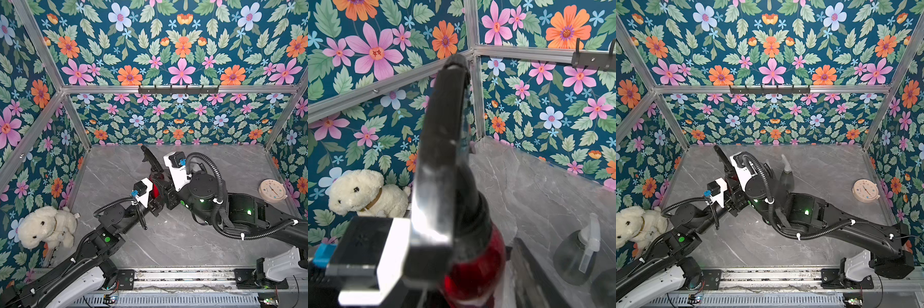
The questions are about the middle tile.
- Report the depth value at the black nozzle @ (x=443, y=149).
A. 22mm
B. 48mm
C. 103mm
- B. 48mm
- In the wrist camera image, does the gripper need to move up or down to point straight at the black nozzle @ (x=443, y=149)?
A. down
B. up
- B. up
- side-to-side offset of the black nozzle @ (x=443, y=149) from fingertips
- left: 7mm
